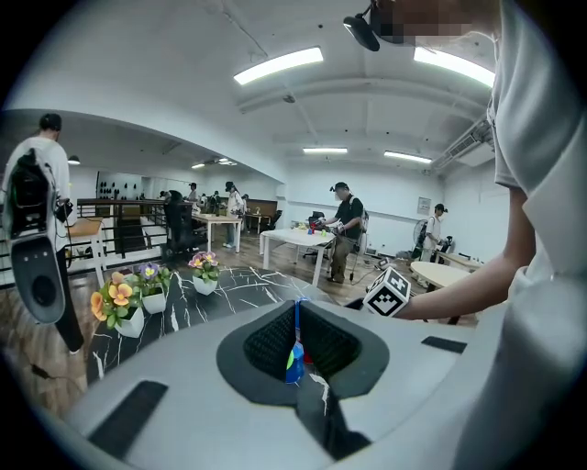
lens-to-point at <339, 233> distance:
6.6 ft
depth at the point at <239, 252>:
9.5 ft
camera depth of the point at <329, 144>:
11.6 ft
